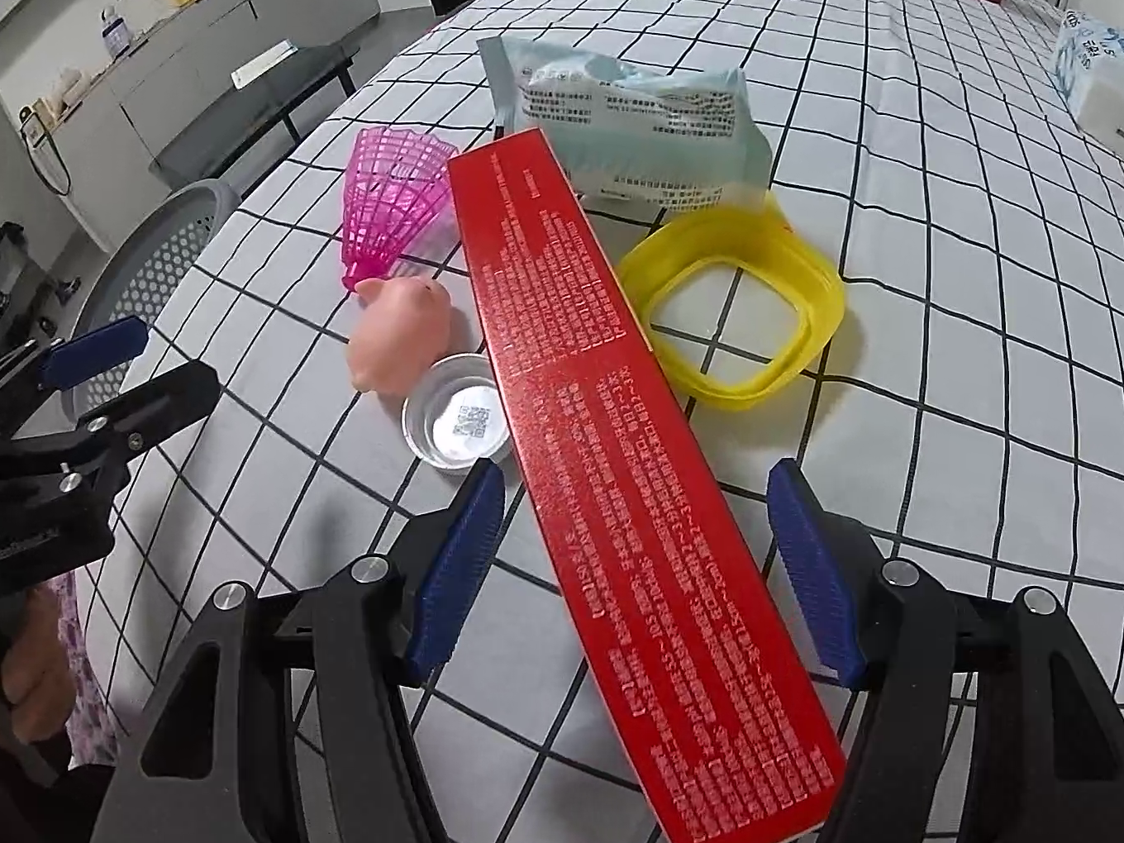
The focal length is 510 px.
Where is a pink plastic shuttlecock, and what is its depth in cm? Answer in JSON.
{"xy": [395, 186], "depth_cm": 19.0}
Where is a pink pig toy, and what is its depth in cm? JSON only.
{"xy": [400, 335], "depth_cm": 15.7}
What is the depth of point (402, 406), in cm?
16.8
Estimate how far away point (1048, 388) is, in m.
0.153
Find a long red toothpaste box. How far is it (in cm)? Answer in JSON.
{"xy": [721, 723], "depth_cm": 7.1}
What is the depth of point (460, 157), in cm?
15.8
